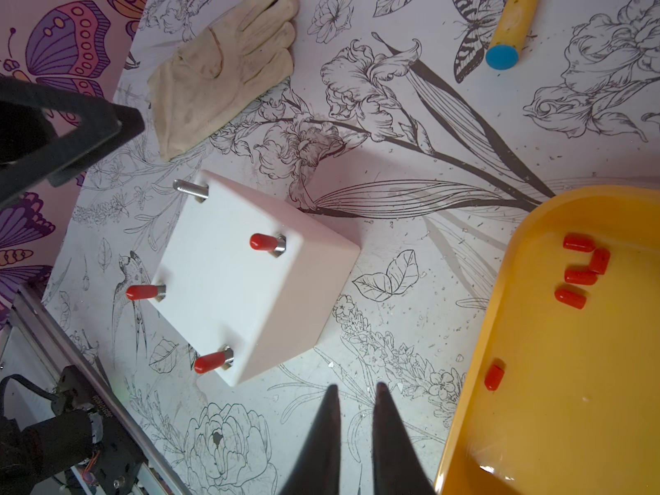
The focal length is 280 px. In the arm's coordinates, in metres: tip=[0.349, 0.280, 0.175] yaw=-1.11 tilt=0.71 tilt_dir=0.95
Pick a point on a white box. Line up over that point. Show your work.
White box: pixel (244, 291)
Spot straight below the gripper: (424, 331)
Offset right in the picture ~ -0.100 m
Offset up in the picture ~ 0.032 m
Picture right, in the arm's axes = (cos(yaw), sin(yaw)) = (cos(-1.11), sin(-1.11)) = (0.445, -0.896)
Picture up, in the arm's axes = (-sin(yaw), cos(yaw)) = (0.896, 0.445)
Move = offset right * picture right + offset up * picture up = -0.100 * (0.445, -0.896) + 0.032 * (0.896, 0.445) = (-0.016, 0.104) m
Goal = tip + move = (0.349, 0.280) + (-0.016, 0.104) = (0.333, 0.384) m
Distance to move = sqrt((-0.016)**2 + 0.104**2) = 0.105 m
Lined up before moving (within 0.02 m)? 0.105 >= 0.02, so no
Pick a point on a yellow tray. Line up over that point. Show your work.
Yellow tray: pixel (608, 428)
Spot straight below the gripper: (424, 331)
Offset right in the picture ~ 0.124 m
Offset up in the picture ~ -0.053 m
Picture right, in the arm's axes = (cos(yaw), sin(yaw)) = (cos(-1.11), sin(-1.11)) = (0.445, -0.896)
Picture up, in the arm's axes = (-sin(yaw), cos(yaw)) = (0.896, 0.445)
Move = offset right * picture right + offset up * picture up = 0.124 * (0.445, -0.896) + (-0.053) * (0.896, 0.445) = (0.008, -0.135) m
Goal = tip + move = (0.349, 0.280) + (0.008, -0.135) = (0.357, 0.145) m
Distance to move = sqrt(0.008**2 + (-0.135)**2) = 0.135 m
Lined up before moving (within 0.02 m)? 0.135 >= 0.02, so no
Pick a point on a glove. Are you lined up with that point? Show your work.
Glove: pixel (222, 68)
Spot straight below the gripper: (424, 331)
Offset right in the picture ~ -0.245 m
Offset up in the picture ~ 0.295 m
Picture right, in the arm's axes = (cos(yaw), sin(yaw)) = (cos(-1.11), sin(-1.11)) = (0.445, -0.896)
Picture up, in the arm's axes = (-sin(yaw), cos(yaw)) = (0.896, 0.445)
Move = offset right * picture right + offset up * picture up = -0.245 * (0.445, -0.896) + 0.295 * (0.896, 0.445) = (0.155, 0.351) m
Goal = tip + move = (0.349, 0.280) + (0.155, 0.351) = (0.504, 0.631) m
Distance to move = sqrt(0.155**2 + 0.351**2) = 0.384 m
Lined up (within 0.02 m)? 0.384 >= 0.02, so no
